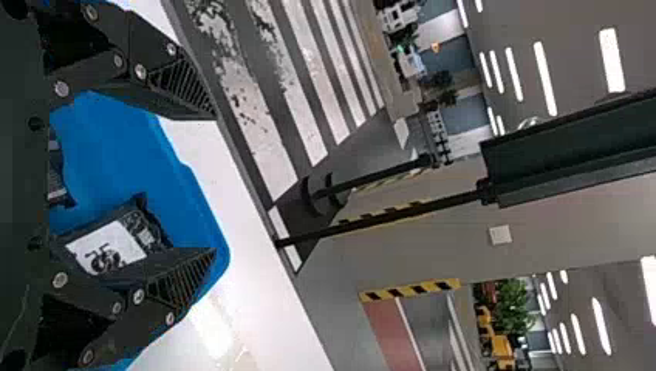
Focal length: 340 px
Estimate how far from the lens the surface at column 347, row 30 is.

529.7 cm

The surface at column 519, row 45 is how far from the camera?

655.8 cm

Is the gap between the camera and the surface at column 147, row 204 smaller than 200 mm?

No

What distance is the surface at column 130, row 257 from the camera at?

30.9 cm

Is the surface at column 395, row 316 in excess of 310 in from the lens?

No

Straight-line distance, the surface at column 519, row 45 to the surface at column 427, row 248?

604.4 cm

